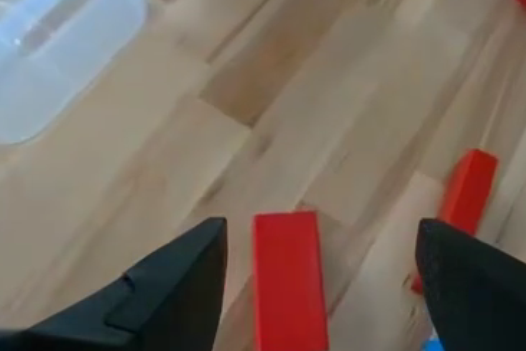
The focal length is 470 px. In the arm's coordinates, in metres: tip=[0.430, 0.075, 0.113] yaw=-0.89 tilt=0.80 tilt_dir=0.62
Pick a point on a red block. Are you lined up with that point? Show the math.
Red block: pixel (292, 334)
Where the gripper would land if it went straight down: (298, 305)
Offset right in the image ≈ -0.002 m
Offset up in the image ≈ -0.012 m
Image right, in the arm's axes = (cos(yaw), sin(yaw)) = (cos(-0.89), sin(-0.89)) = (0.629, -0.777)
Image up, in the arm's axes = (-sin(yaw), cos(yaw)) = (0.777, 0.629)
Move = offset right × image right + offset up × image up = -0.002 × (0.629, -0.777) + (-0.012) × (0.777, 0.629) = (-0.011, -0.006) m
New position = tip + move = (0.430, 0.075) + (-0.011, -0.006) = (0.419, 0.069) m
Distance to move = √((-0.011)² + (-0.006)²) = 0.013 m
Lined up (within 0.02 m)? 0.013 < 0.02, so yes
